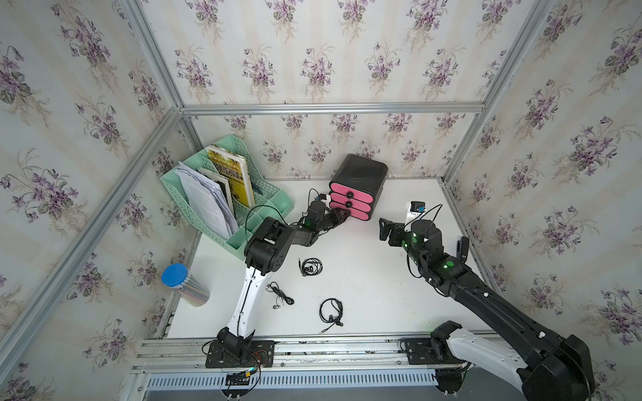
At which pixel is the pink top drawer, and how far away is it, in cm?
(367, 196), 94.5 cm
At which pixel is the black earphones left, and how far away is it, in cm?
(273, 286), 87.9 cm
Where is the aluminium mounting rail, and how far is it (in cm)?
(177, 353), 76.1 cm
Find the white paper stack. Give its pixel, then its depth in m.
(210, 208), 0.874 m
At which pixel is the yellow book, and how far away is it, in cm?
(234, 167), 94.0 cm
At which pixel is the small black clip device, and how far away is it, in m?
(464, 241), 0.961 m
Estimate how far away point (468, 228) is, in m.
1.105
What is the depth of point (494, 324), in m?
0.478
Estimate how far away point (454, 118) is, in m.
1.029
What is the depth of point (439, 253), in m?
0.598
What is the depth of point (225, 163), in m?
0.951
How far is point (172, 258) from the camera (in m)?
0.939
